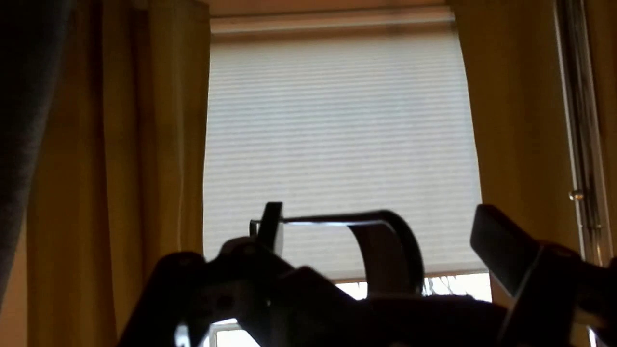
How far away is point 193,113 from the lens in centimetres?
112.1

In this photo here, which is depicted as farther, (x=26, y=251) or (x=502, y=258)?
(x=26, y=251)

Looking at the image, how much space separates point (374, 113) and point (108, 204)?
2.931 ft

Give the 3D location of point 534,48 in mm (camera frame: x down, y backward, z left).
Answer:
(-405, -1134, -716)

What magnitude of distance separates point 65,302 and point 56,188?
1.133ft

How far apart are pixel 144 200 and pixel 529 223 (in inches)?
46.82

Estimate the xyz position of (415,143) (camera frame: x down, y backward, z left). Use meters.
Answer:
(-0.108, -1.222, -0.362)

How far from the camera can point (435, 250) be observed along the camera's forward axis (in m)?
1.202

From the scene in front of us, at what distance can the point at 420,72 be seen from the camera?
4.096 feet

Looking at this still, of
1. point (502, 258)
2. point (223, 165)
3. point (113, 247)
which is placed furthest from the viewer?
point (223, 165)

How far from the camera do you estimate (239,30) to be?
1247mm

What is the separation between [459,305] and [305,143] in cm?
112.7

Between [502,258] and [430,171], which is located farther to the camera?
[430,171]

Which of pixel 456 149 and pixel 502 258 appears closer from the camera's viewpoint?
pixel 502 258

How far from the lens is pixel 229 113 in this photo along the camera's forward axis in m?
1.217

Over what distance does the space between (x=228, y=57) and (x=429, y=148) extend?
0.770 metres

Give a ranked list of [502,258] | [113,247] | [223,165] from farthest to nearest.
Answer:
[223,165] > [113,247] > [502,258]

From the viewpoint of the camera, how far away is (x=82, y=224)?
1.052m

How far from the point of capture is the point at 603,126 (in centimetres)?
94.9

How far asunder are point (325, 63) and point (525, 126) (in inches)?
27.09

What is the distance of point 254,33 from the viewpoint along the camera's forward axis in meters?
1.261

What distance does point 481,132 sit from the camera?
1.180 m

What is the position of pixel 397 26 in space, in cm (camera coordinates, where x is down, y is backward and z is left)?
(-53.1, -126.8, -31.0)
